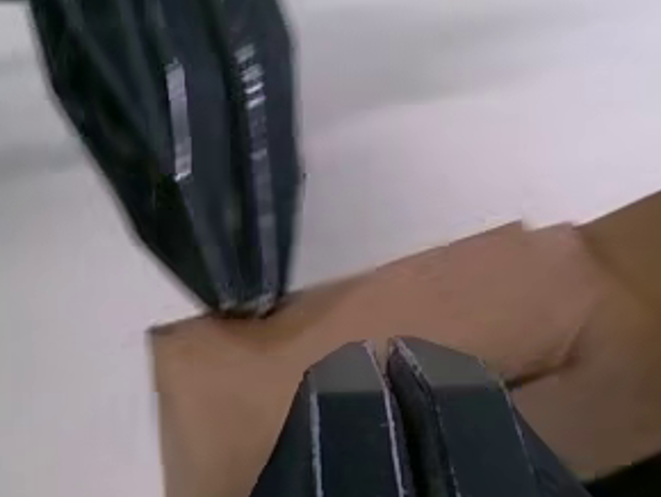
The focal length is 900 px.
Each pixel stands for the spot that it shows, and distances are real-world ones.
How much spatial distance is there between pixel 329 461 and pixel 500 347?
0.182ft

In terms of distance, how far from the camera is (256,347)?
0.122 m

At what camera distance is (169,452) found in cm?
11.9

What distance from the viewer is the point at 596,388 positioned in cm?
11.4

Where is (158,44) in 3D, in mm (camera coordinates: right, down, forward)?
(-21, -25, 114)

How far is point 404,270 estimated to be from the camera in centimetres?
13.3

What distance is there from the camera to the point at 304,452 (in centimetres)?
7.0

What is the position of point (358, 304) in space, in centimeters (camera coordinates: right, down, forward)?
(0.4, 0.8, 12.8)

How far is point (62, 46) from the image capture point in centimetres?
12.0

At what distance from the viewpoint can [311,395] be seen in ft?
0.270

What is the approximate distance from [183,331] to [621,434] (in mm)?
60

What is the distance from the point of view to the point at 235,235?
11.1 centimetres

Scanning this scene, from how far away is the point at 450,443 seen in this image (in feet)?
0.230

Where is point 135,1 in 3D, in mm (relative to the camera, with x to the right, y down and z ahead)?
(-25, -31, 116)
